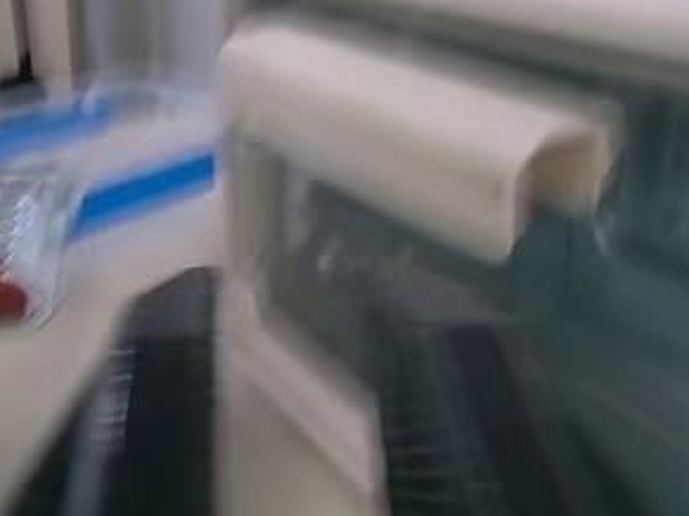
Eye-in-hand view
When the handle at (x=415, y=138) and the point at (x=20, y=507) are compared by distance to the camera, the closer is the point at (x=20, y=507).
